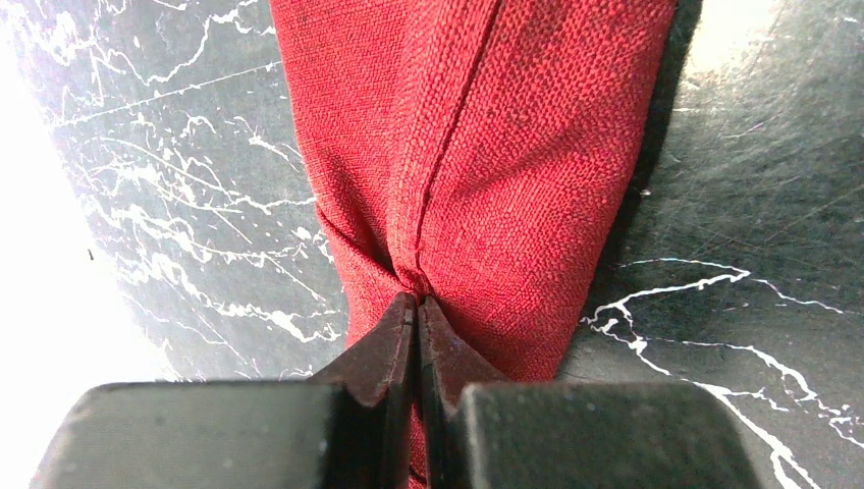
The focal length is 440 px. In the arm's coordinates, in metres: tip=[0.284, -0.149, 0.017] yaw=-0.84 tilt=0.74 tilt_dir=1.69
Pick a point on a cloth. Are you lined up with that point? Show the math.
Cloth: pixel (469, 102)
Spot straight below the gripper: (433, 288)
Offset right in the image ≈ 0.029 m
Offset up in the image ≈ 0.070 m
Image right, in the arm's axes = (cos(yaw), sin(yaw)) = (cos(-0.84), sin(-0.84)) = (0.667, -0.745)
Image up, in the arm's axes = (-sin(yaw), cos(yaw)) = (0.745, 0.667)
Move = offset right × image right + offset up × image up = 0.029 × (0.667, -0.745) + 0.070 × (0.745, 0.667) = (0.071, 0.025) m
Target = tip + move = (0.284, -0.149) + (0.071, 0.025) = (0.355, -0.124) m
Length of the move = √(0.071² + 0.025²) = 0.075 m
Lined up (within 0.02 m)? 0.075 ≥ 0.02, so no
